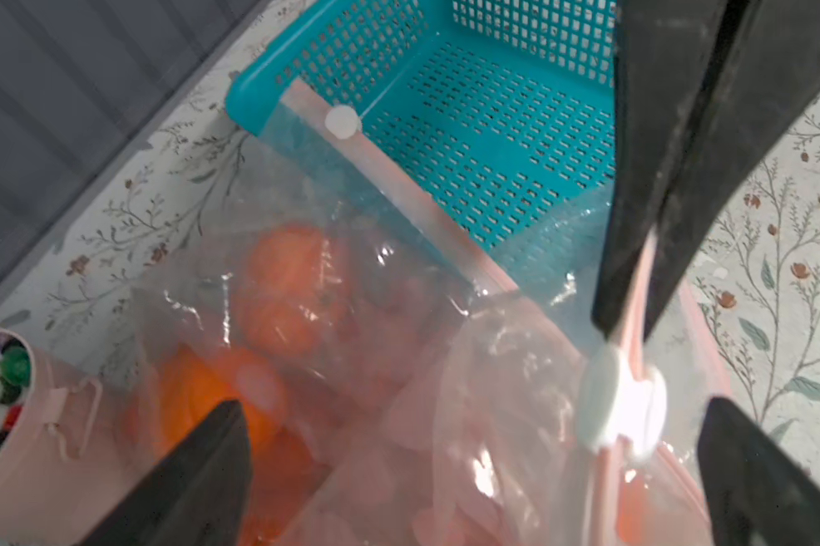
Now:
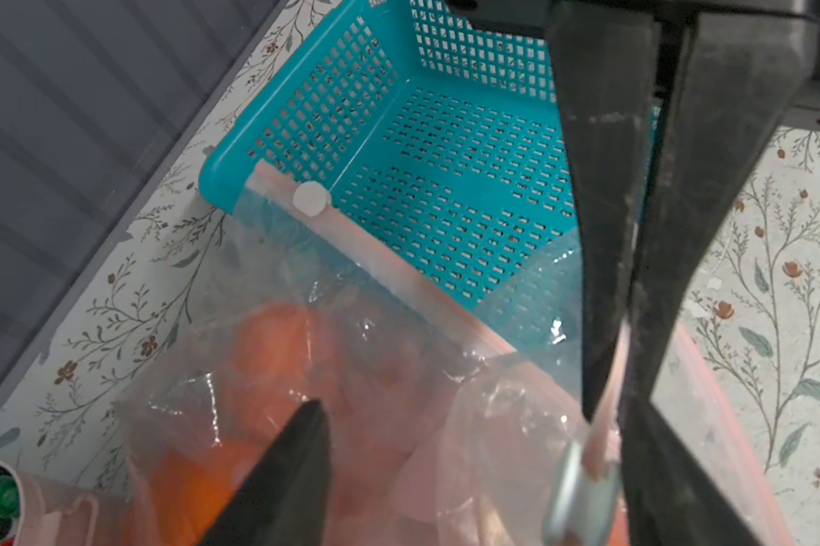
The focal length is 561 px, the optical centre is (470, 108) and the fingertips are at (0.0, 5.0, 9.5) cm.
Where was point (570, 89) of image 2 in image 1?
out of view
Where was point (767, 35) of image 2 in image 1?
out of view
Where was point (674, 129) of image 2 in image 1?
[742, 44]
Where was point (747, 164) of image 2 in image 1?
[809, 93]
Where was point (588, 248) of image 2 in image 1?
[628, 155]
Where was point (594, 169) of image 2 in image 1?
[649, 75]
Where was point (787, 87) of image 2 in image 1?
out of view
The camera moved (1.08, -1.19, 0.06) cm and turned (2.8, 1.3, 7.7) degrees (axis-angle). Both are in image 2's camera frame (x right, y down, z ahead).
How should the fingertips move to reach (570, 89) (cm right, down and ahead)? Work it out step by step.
Same point in image 1: out of view, so can't triangulate
Estimated depth ≈ 10.8 cm
Right of the camera = (x − centre x) × depth / focal length = (570 − 470) × 10.8 / 561 = 1.9 cm
Down from the camera = (y − centre y) × depth / focal length = (89 − 108) × 10.8 / 561 = -0.4 cm
From the fingertips = (right, down, depth) − fingertips = (1.9, -0.4, 10.8) − (0.0, 5.0, 9.5) = (1.9, -5.4, 1.3) cm
Would closing now pinch that exact spot? no
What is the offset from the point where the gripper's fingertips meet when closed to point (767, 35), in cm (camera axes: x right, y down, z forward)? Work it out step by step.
Same point in image 1: out of view, so can't triangulate
Estimated depth ≈ 9.6 cm
Right of the camera = (x − centre x) × depth / focal length = (767 − 470) × 9.6 / 561 = 5.1 cm
Down from the camera = (y − centre y) × depth / focal length = (35 − 108) × 9.6 / 561 = -1.2 cm
From the fingertips = (right, down, depth) − fingertips = (5.1, -1.2, 9.6) − (0.0, 5.0, 9.5) = (5.1, -6.2, 0.1) cm
Would closing now pinch that exact spot? no
